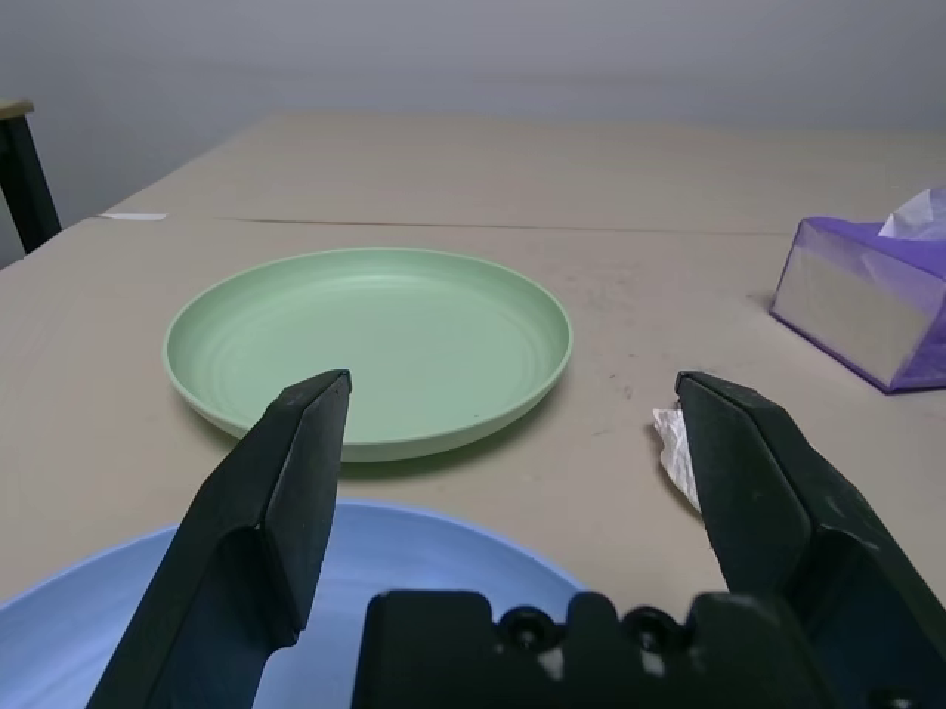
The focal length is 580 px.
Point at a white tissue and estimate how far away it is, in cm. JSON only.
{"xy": [668, 420], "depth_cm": 26.2}
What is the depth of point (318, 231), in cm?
49.4
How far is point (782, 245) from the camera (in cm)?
48.5
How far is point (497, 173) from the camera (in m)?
0.688
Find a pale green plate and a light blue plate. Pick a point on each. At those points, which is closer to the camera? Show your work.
Pale green plate: pixel (451, 343), depth ≈ 30.9 cm
Light blue plate: pixel (61, 631), depth ≈ 15.3 cm
Compare the depths: 15.3 < 30.9
Closer to the camera: light blue plate
